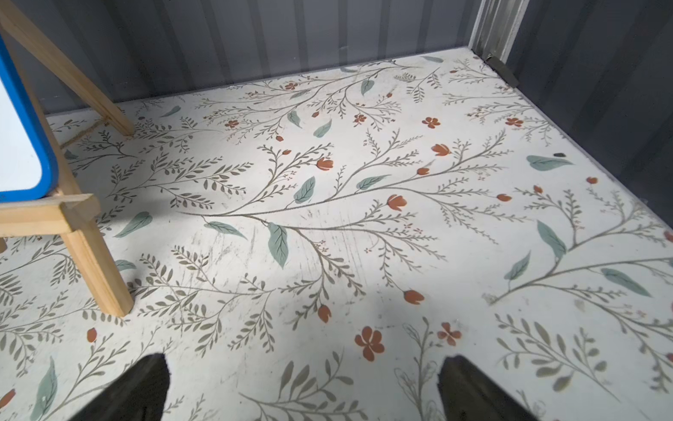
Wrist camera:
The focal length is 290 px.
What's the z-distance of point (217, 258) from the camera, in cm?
21.6 centimeters
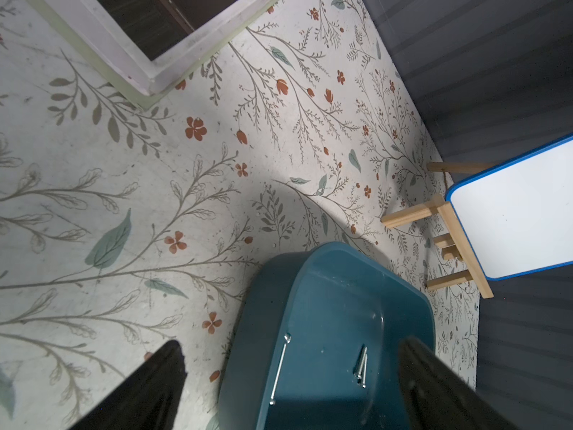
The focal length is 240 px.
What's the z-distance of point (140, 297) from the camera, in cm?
15.0 centimeters
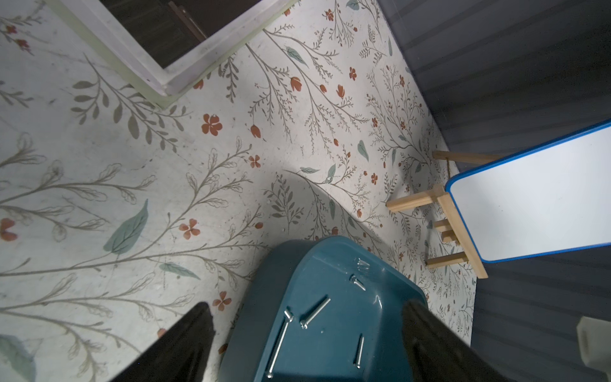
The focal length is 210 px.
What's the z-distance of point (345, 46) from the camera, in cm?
28.5 centimeters
